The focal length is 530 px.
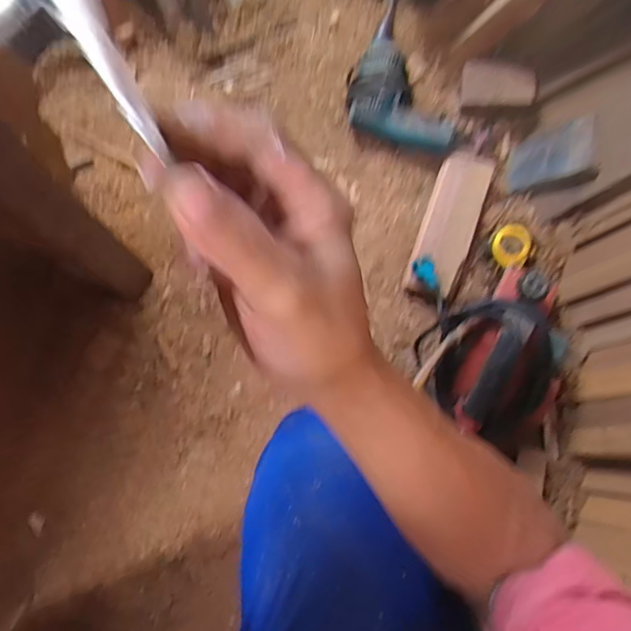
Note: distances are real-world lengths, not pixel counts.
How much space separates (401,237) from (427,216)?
5.1 cm

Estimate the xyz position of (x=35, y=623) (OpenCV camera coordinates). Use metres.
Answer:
(-0.366, 0.403, 0.697)

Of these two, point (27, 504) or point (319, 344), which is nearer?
point (319, 344)

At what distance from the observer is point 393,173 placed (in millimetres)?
852

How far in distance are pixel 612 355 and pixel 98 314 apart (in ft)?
2.851

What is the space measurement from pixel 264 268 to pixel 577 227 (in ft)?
2.182

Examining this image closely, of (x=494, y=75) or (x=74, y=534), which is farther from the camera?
(x=494, y=75)

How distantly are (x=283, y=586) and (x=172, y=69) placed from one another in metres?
0.847

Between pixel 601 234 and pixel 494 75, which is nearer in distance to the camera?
pixel 601 234

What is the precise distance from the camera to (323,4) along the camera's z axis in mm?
919

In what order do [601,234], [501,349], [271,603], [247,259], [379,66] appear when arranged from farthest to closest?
[379,66], [601,234], [501,349], [271,603], [247,259]

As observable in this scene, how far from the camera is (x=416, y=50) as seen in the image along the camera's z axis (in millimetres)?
892

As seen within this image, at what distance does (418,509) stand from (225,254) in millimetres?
206

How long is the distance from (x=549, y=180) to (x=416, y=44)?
1.096ft

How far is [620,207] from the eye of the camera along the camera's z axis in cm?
68.4

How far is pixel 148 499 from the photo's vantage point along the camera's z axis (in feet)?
2.452

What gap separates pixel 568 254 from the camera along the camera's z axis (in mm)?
761

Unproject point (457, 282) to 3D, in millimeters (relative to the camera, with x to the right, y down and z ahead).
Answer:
(211, -49, 789)

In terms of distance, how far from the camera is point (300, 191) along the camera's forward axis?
23.1 centimetres

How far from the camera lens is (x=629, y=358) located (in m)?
0.913

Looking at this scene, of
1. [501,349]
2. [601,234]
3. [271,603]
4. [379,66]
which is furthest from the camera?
[379,66]

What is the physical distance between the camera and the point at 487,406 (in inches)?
25.09

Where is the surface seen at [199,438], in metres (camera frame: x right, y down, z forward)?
(-0.167, 0.178, 0.768)
